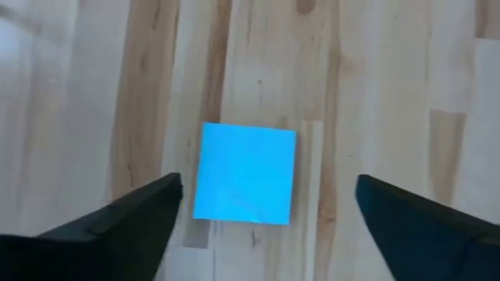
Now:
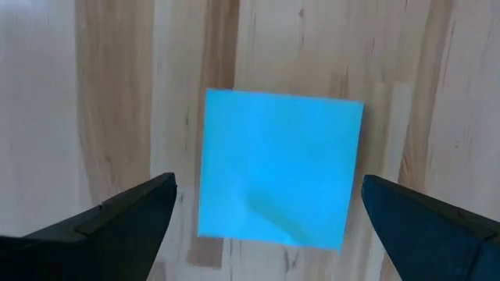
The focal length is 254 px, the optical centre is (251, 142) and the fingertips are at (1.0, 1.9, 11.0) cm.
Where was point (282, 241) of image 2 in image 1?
[250, 220]
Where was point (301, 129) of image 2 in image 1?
[261, 147]
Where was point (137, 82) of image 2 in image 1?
[157, 118]
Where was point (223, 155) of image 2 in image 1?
[213, 164]
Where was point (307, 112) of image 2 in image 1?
[264, 137]
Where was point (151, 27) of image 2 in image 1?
[170, 86]
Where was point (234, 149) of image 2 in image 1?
[220, 160]
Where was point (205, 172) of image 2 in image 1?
[201, 175]
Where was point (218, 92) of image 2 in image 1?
[210, 125]
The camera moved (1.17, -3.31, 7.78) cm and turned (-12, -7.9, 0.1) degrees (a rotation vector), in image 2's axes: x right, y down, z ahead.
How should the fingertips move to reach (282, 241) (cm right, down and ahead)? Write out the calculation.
Same point in image 1: (250, 220)
Lens distortion: small
With the camera's turn undone = (250, 220) rotated by (12, 7.9, -0.1) degrees = (285, 165)
Disparity in y = 165 − 241 = -76 px
Pixels from centre = 165 − 142 = 23 px
Depth = (focal length × move down − pixels from centre × move ahead) ÷ disparity = (254 × (-3.31) − 23 × 7.78) ÷ (-76) = (-840.74 − 178.94) ÷ (-76) = -1019.68 ÷ (-76) = 13.4 cm
Right of the camera = (x − centre x) × depth ÷ focal length = (282 − 251) × 13.4 ÷ 254 = 1.6 cm
Down from the camera = (y − centre y) × depth ÷ focal length = (241 − 142) × 13.4 ÷ 254 = 5.2 cm
From the fingertips = (right, down, depth) − fingertips = (1.6, 5.2, 13.4) − (1.0, 1.9, 11.0) = (0.6, 3.3, 2.4) cm
Between the fingers? no
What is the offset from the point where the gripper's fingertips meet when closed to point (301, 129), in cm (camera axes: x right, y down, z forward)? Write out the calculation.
Same point in image 1: (261, 147)
Lens distortion: small
With the camera's turn undone = (261, 147) rotated by (12, 7.9, -0.1) degrees = (297, 93)
Disparity in y = 93 − 129 = -36 px
Pixels from centre = 93 − 142 = -49 px
Depth = (focal length × move down − pixels from centre × move ahead) ÷ disparity = (254 × (-3.31) − (-49) × 7.78) ÷ (-36) = (-840.74 − (-381.22)) ÷ (-36) = -459.52 ÷ (-36) = 12.8 cm
Right of the camera = (x − centre x) × depth ÷ focal length = (301 − 251) × 12.8 ÷ 254 = 2.5 cm
Down from the camera = (y − centre y) × depth ÷ focal length = (129 − 142) × 12.8 ÷ 254 = -0.7 cm
From the fingertips = (right, down, depth) − fingertips = (2.5, -0.7, 12.8) − (1.0, 1.9, 11.0) = (1.5, -2.6, 1.8) cm
Between the fingers? no
